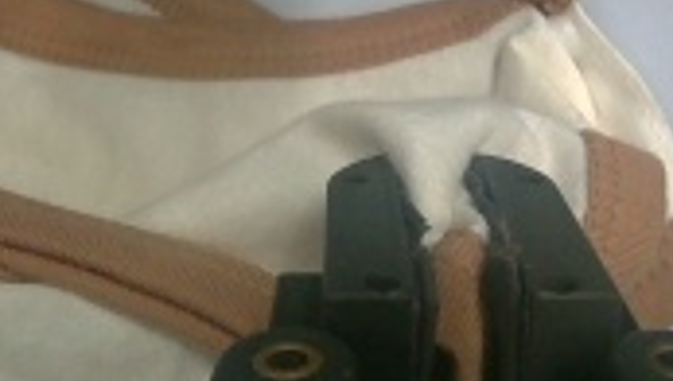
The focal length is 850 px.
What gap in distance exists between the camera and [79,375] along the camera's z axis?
10.7 centimetres

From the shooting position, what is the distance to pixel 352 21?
0.16 meters

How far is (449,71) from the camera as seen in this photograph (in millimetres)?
147

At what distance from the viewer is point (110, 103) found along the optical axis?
0.16m

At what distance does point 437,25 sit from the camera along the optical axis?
151 millimetres

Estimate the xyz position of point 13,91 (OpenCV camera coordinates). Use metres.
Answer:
(-0.060, -0.018, 0.158)

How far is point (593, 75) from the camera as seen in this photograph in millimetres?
143

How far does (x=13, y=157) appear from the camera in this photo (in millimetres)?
153

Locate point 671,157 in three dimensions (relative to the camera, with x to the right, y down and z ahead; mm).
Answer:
(57, -6, 143)

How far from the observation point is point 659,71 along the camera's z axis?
0.494ft

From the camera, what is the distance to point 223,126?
0.15 meters

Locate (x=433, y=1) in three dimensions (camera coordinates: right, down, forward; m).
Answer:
(0.018, -0.035, 0.155)
